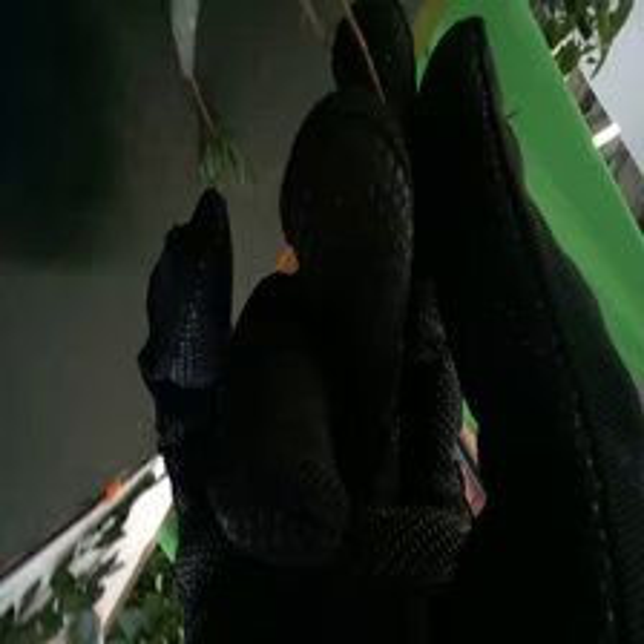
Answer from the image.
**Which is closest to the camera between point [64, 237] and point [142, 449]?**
The closer one is point [64, 237].

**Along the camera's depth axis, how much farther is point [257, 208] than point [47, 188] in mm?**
I'd say 111 mm.

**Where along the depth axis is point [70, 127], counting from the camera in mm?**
It's roughly 82 mm from the lens.

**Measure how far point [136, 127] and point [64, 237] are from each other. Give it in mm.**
27 mm

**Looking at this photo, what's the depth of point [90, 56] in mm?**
About 79 mm.

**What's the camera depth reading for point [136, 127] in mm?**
Looks like 99 mm.

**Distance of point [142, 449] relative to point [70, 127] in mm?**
Roughly 172 mm.

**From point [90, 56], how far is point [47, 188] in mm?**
About 24 mm, straight-line.

